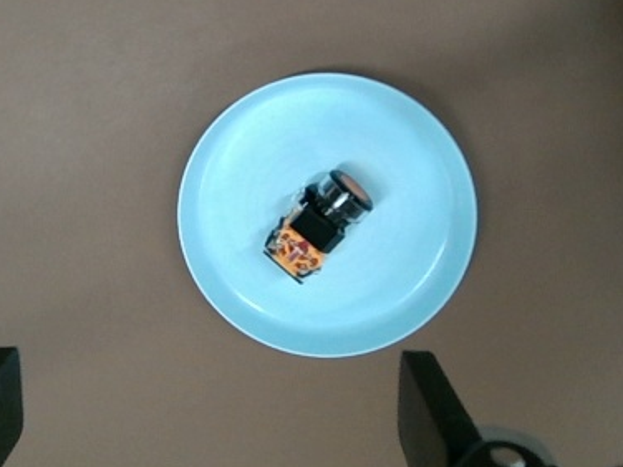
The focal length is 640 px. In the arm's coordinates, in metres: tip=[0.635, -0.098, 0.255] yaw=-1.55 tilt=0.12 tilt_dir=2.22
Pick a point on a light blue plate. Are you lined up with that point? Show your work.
Light blue plate: pixel (305, 126)
Spot straight below the gripper: (272, 179)
Offset right in the picture ≈ 0.021 m
Offset up in the picture ≈ 0.034 m
Picture right, in the arm's axes = (cos(yaw), sin(yaw)) = (cos(-1.55), sin(-1.55)) = (0.021, -1.000)
Picture up, in the arm's axes = (-sin(yaw), cos(yaw)) = (1.000, 0.021)
Move = offset right · picture right + offset up · picture up = 0.021 · (0.021, -1.000) + 0.034 · (1.000, 0.021) = (0.034, -0.020) m
Target = tip + move = (0.635, -0.098) + (0.034, -0.020) = (0.669, -0.118) m
Length of the move = √(0.034² + (-0.020)²) = 0.039 m
Lined up (within 0.02 m)? 0.039 ≥ 0.02, so no
